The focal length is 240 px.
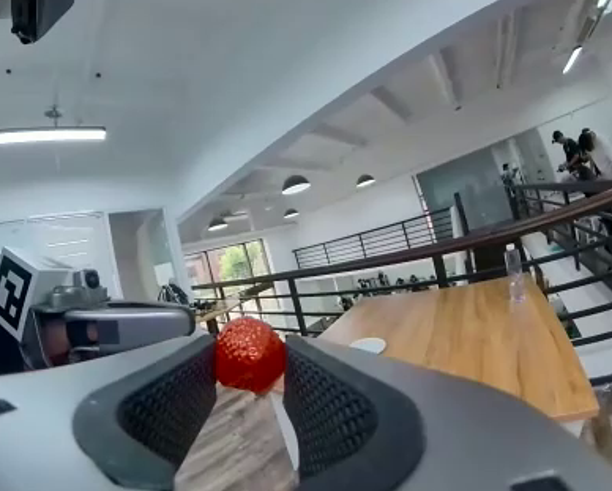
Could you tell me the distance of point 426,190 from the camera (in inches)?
190.07

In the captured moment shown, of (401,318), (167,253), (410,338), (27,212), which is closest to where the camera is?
(410,338)

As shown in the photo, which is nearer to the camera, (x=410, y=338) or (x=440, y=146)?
(x=410, y=338)

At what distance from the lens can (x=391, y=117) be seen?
4.159 meters

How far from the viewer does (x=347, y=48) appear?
1.077 metres

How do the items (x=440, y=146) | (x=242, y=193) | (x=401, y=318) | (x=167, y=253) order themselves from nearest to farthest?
(x=401, y=318) → (x=167, y=253) → (x=440, y=146) → (x=242, y=193)

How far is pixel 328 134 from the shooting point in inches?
159.04

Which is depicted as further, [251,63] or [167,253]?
[167,253]

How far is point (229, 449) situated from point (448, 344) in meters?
1.159

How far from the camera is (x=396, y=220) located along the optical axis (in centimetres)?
529.7

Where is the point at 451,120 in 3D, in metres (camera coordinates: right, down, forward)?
(2.809, -2.237, 4.006)

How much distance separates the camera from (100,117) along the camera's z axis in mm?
1775

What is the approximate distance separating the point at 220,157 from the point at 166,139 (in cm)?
133.6

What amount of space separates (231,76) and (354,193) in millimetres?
4421

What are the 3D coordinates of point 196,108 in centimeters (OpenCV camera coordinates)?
(-109.9, -146.1, 210.7)

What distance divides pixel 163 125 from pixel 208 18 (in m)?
1.484

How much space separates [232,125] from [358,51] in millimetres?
1182

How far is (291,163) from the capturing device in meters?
4.715

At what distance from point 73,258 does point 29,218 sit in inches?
25.70

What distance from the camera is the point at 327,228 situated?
6.425 meters

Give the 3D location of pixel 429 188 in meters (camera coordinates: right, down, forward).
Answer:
(2.576, -1.127, 4.793)

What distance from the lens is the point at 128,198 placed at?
2.268 meters

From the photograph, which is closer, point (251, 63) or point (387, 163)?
point (251, 63)
